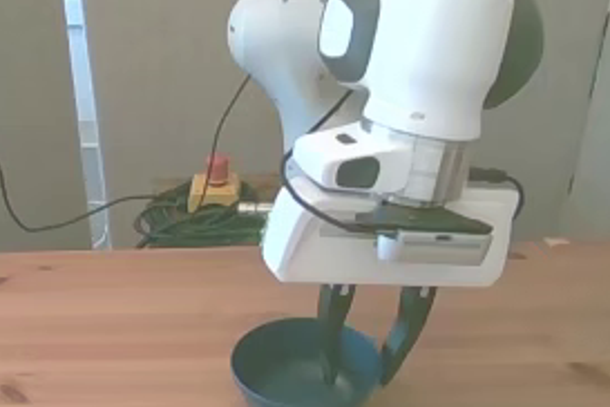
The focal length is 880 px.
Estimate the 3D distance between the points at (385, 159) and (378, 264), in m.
0.091
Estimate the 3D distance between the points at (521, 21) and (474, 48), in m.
0.125
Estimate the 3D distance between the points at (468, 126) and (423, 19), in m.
0.082
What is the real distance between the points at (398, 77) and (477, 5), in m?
0.066
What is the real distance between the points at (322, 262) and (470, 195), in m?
0.126
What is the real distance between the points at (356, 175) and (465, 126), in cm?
8.2
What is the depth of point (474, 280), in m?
0.700
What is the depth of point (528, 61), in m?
0.681
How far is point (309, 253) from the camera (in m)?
0.651
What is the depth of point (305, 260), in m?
0.653
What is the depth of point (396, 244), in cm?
66.7
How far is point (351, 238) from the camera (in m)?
0.654
